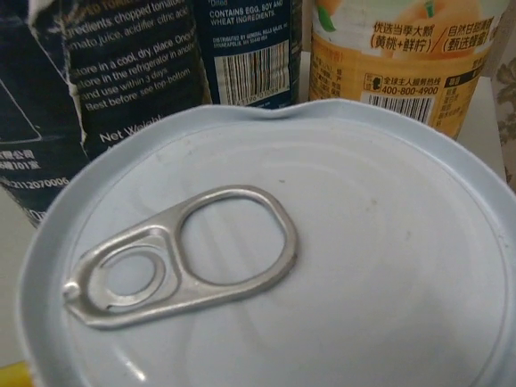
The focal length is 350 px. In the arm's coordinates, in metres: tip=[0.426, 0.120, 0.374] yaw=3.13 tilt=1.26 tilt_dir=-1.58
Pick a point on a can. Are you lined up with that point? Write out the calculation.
Can: pixel (285, 268)
Spot straight below the gripper: (292, 346)
Gap right in the picture ≈ -0.001 m
Gap up in the picture ≈ 0.003 m
Picture right, in the arm's axes = (cos(yaw), sin(yaw)) = (cos(3.13), sin(3.13)) = (-1.000, 0.012)
Picture up, in the arm's axes = (-sin(yaw), cos(yaw)) = (-0.012, -1.000)
Move = gap right · picture right + gap up · picture up = -0.001 · (-1.000, 0.012) + 0.003 · (-0.012, -1.000) = (0.001, -0.003) m
Goal = tip + move = (0.426, 0.120) + (0.001, -0.003) = (0.427, 0.117) m
Distance to move = √(0.001² + (-0.003)²) = 0.003 m
Lined up (within 0.02 m)? 0.003 < 0.02, so yes
